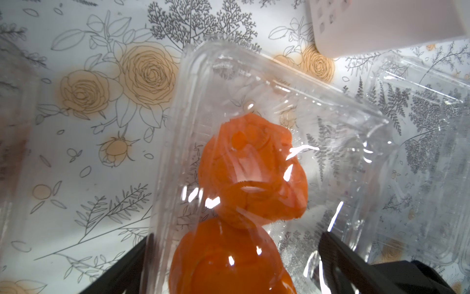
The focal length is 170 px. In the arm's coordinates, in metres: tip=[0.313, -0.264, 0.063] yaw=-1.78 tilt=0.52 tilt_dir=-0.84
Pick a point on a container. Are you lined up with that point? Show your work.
Container: at (234, 87)
Spot straight below the gripper: (219, 207)
Offset right in the image ≈ 0.012 m
Offset up in the image ≈ 0.093 m
Image right, in the arm's axes = (cos(yaw), sin(yaw)) = (cos(-1.78), sin(-1.78)) = (-0.208, -0.978)
Image up, in the arm's axes = (-sin(yaw), cos(yaw)) = (0.978, -0.208)
Move = offset right · image right + offset up · image up = 0.012 · (-0.208, -0.978) + 0.093 · (0.978, -0.208) = (0.088, -0.031) m
Target = tip + move = (0.313, -0.264) + (0.088, -0.031) = (0.401, -0.295) m
Length of the move = √(0.088² + (-0.031)²) = 0.093 m
Lined up (within 0.02 m)? 0.093 ≥ 0.02, so no
